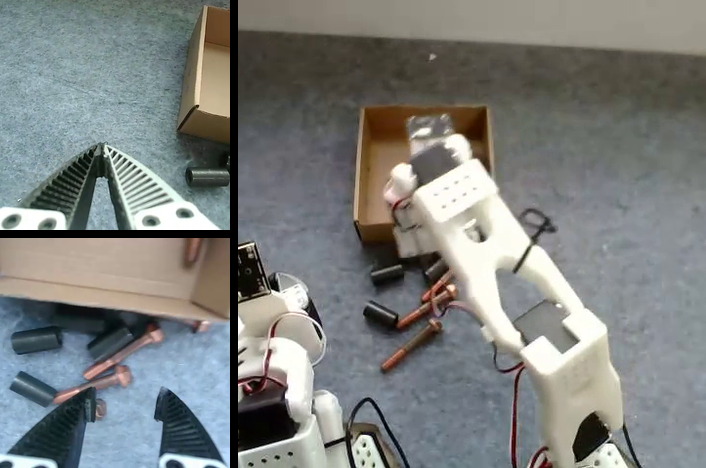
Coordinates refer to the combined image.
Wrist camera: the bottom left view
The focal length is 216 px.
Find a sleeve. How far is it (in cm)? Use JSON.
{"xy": [33, 389], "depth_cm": 17.7}
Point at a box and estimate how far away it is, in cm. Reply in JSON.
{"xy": [98, 295], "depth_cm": 13.4}
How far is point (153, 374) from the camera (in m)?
0.18
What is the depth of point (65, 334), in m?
0.17
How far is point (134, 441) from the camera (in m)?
0.22
